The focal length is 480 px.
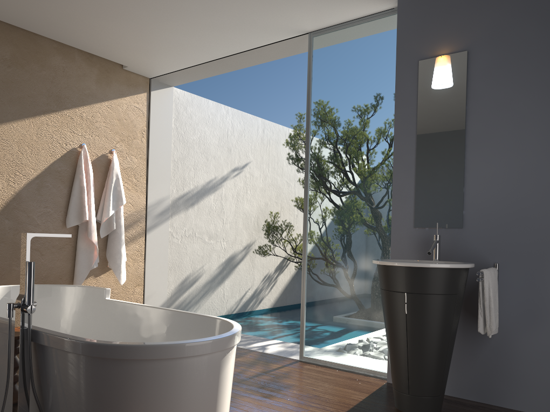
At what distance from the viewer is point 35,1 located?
4.06 meters

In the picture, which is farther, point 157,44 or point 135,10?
point 157,44

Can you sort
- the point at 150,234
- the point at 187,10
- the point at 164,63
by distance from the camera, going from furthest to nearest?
the point at 150,234 → the point at 164,63 → the point at 187,10

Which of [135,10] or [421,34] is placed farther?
[135,10]

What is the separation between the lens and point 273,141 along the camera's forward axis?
7784 millimetres

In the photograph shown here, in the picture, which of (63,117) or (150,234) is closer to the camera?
(63,117)

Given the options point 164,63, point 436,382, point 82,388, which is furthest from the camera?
point 164,63

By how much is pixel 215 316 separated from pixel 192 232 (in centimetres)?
375

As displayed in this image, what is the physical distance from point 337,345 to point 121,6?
3.39 meters

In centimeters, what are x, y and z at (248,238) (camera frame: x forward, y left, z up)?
(724, 40, -50)

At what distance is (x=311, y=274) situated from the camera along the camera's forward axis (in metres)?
4.28

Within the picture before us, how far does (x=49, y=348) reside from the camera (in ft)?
7.00

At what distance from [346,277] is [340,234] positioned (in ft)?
1.22

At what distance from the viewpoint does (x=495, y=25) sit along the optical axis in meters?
3.40

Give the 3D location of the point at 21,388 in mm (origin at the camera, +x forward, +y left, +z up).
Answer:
(2142, 1167, -841)

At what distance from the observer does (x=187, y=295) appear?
623 cm

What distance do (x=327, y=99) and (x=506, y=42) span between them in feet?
4.89

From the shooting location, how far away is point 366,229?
3.98 m

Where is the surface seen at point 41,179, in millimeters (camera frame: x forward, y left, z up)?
(4755, 2310, 264)

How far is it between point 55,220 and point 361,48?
11.1 feet

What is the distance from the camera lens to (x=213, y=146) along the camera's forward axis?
6.70 metres

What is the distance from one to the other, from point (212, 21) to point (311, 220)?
1.95 meters

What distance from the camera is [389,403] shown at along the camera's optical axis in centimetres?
316
